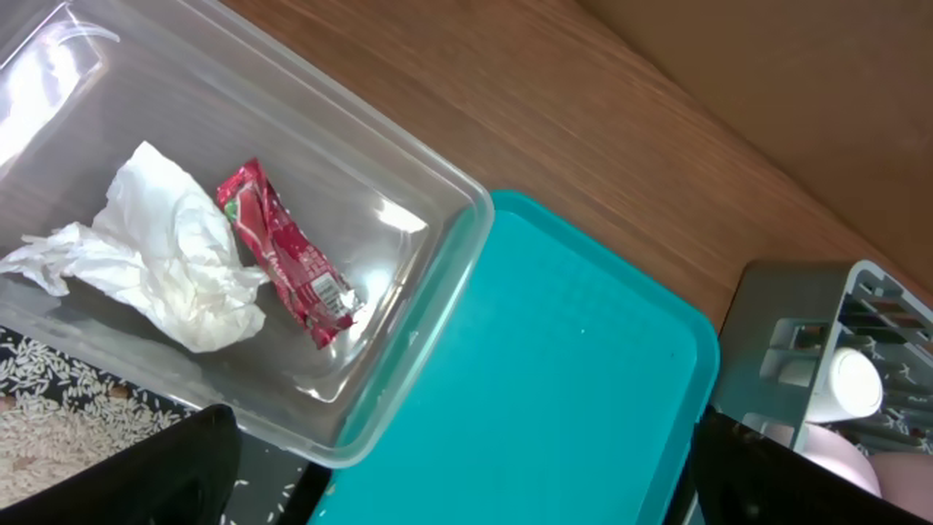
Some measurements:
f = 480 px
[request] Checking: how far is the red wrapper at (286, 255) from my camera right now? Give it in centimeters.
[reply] 32.0 centimeters
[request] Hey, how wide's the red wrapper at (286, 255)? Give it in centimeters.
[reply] 3.5 centimeters
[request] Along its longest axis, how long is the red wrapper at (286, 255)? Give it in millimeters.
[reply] 130 millimeters
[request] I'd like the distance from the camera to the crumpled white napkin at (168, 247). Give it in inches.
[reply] 11.5 inches
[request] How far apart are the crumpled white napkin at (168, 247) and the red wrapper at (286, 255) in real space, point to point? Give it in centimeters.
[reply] 6.9 centimeters
